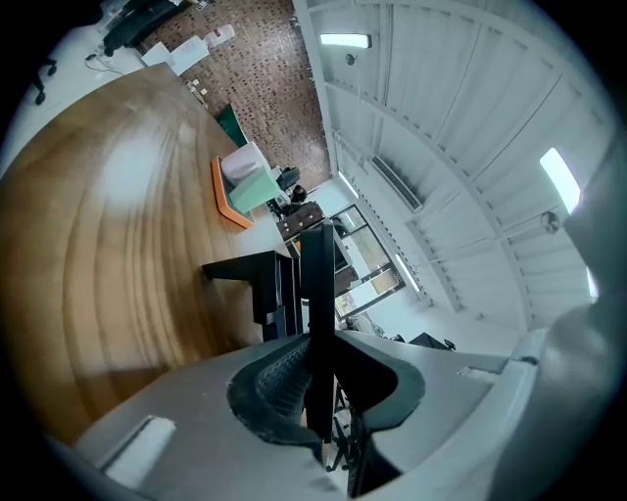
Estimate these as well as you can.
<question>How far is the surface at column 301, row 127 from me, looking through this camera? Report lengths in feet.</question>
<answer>Around 9.6 ft.</answer>
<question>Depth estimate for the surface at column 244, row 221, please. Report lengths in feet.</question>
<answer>Around 0.9 ft.</answer>
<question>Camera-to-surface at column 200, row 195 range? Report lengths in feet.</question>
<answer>Around 0.6 ft.</answer>
